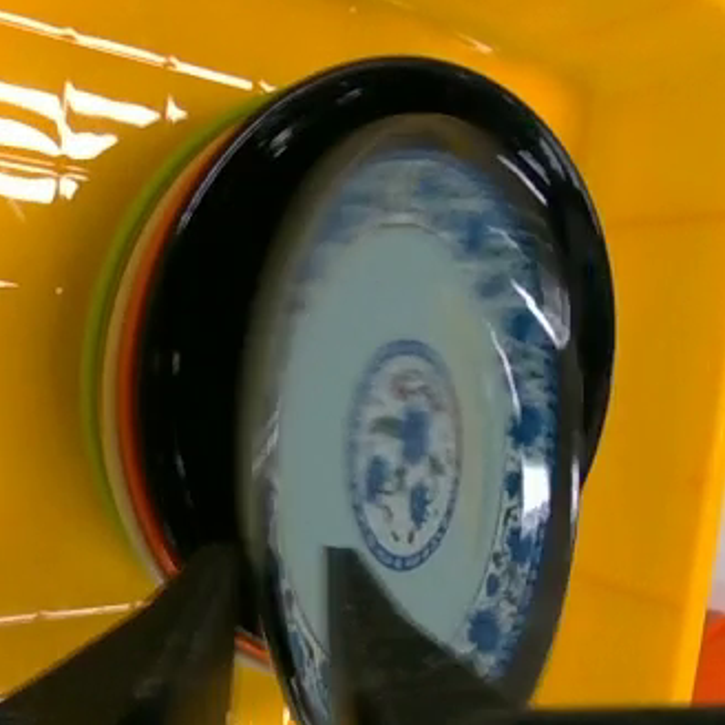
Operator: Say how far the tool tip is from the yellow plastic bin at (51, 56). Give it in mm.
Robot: Approx. 125 mm
